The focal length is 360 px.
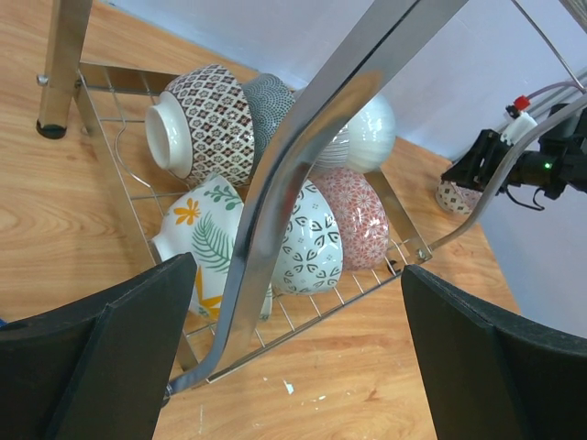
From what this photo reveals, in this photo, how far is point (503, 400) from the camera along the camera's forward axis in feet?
0.24

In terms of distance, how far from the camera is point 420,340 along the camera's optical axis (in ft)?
0.41

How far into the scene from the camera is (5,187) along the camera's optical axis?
29.0cm

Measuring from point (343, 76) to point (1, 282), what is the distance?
293 millimetres

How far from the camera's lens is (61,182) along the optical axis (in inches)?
12.55

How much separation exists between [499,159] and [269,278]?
594mm

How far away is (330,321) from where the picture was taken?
16.93 inches

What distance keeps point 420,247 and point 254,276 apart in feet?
1.30

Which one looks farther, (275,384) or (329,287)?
(275,384)

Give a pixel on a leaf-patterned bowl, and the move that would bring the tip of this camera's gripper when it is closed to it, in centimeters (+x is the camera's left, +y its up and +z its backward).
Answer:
(197, 238), offset (6.4, 0.9, -7.8)

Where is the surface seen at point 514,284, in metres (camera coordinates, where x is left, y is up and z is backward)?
(-0.495, -0.141, -0.817)

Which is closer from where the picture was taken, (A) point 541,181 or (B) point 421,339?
(B) point 421,339

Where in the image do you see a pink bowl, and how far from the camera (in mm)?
(363, 216), 336 mm

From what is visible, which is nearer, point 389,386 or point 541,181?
point 389,386

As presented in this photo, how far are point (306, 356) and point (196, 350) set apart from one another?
124 millimetres

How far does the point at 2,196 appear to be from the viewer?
0.28 meters

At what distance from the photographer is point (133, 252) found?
323 millimetres

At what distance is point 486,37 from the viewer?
647mm

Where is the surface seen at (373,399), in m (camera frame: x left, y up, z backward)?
(-0.086, -0.204, -0.412)
